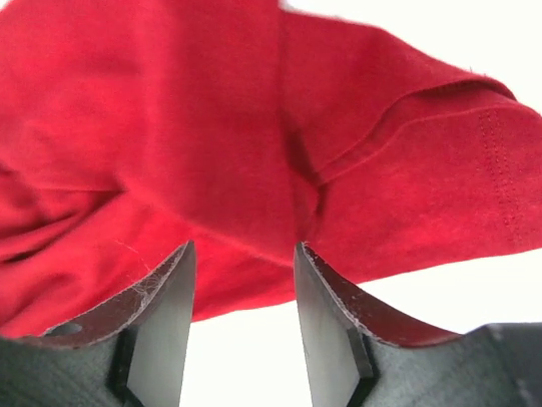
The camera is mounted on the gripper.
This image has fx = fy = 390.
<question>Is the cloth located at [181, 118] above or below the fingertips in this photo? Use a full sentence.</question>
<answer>In the photo, the cloth located at [181, 118] is above the fingertips.</answer>
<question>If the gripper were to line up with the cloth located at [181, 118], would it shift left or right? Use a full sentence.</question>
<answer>With respect to the fingers, the cloth located at [181, 118] is located on the left.</answer>
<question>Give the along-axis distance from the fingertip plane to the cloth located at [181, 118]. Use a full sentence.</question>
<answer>Only counting the approach direction, the cloth located at [181, 118] is forward of the fingertip plane by 2.7in.</answer>
